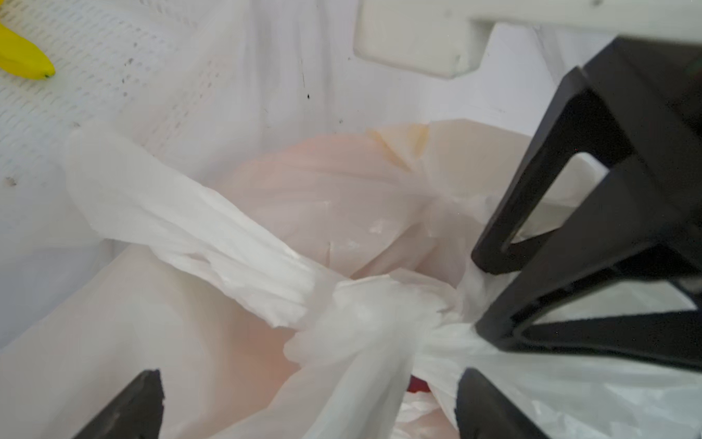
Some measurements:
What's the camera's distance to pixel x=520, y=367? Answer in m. 0.142
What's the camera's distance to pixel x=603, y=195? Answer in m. 0.095
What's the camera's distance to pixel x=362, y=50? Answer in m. 0.080
